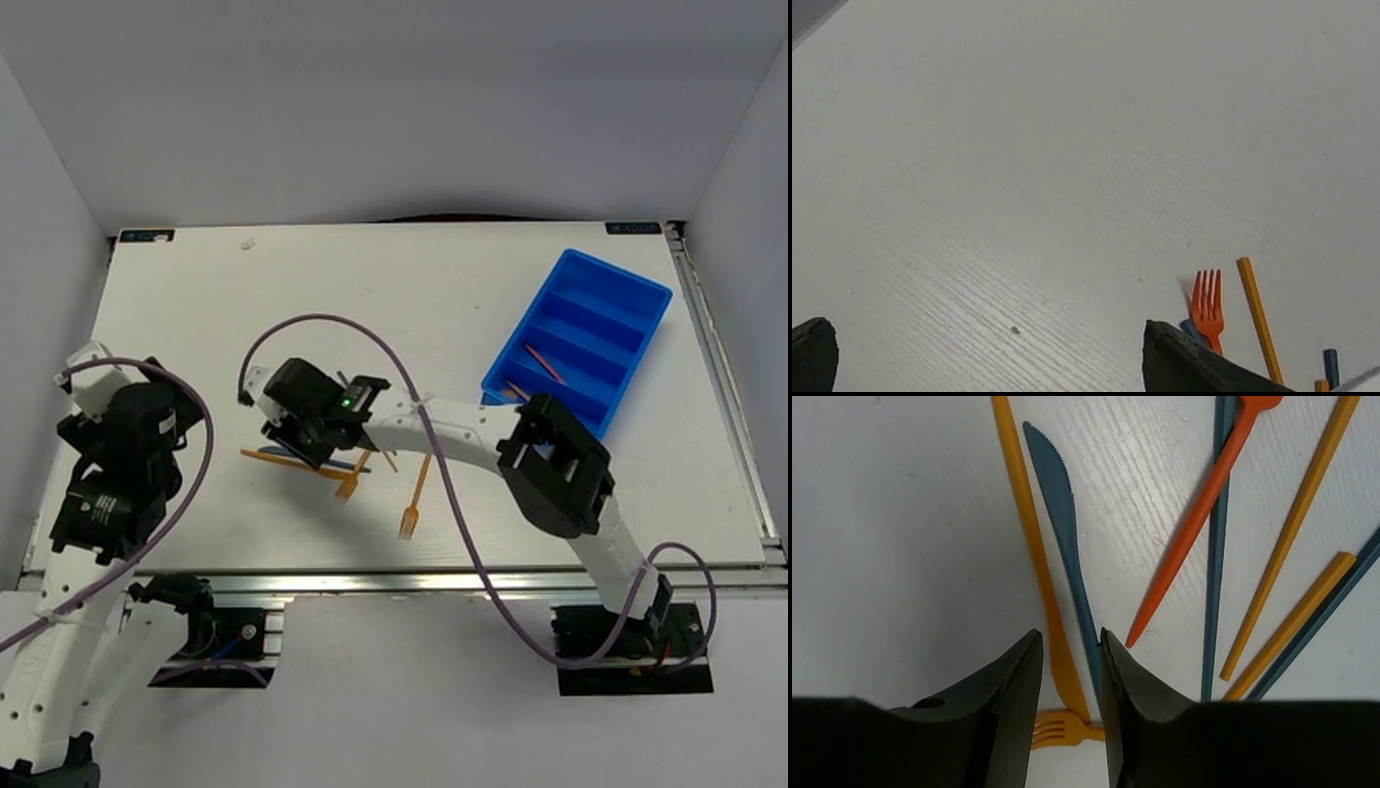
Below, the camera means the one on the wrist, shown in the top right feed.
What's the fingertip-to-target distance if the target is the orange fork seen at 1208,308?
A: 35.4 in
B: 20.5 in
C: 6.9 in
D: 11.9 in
D
